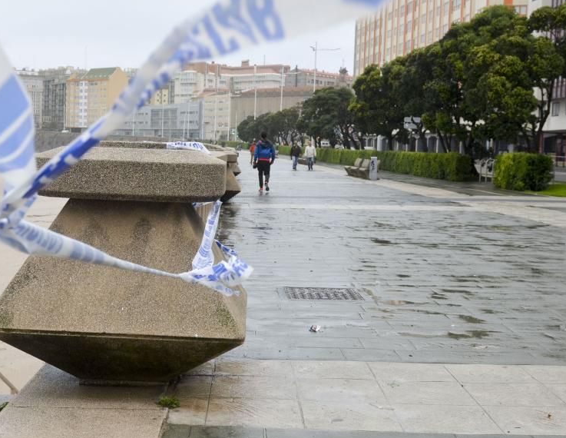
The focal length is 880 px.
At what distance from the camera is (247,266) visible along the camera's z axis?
2.66 metres

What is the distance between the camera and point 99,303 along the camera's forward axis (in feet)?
13.6

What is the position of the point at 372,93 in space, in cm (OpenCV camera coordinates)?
(518, -723, 5079)

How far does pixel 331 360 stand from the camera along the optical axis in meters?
5.53

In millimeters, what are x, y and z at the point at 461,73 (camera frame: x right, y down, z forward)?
(6853, -5571, 33790)

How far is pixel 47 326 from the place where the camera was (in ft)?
13.4

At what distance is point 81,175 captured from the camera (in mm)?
4086

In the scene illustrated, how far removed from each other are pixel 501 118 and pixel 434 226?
14826 millimetres

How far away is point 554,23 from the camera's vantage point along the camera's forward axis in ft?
95.5

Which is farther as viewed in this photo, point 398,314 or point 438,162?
point 438,162

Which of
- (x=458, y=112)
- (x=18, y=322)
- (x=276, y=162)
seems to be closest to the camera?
(x=18, y=322)

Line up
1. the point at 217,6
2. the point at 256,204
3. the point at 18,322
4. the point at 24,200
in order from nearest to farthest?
the point at 217,6 → the point at 24,200 → the point at 18,322 → the point at 256,204

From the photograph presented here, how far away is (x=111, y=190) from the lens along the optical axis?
408 cm

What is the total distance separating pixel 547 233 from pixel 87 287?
476 inches

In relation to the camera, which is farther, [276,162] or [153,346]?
[276,162]

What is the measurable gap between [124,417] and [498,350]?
10.0ft

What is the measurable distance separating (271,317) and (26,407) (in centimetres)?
324

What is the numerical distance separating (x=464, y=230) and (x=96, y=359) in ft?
39.6

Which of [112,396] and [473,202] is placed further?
[473,202]

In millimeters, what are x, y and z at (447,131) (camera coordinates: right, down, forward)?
(6797, -3603, 36436)

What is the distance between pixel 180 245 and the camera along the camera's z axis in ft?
13.9

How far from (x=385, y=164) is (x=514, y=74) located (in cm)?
2002

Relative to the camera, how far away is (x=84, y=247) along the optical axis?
69.4 inches
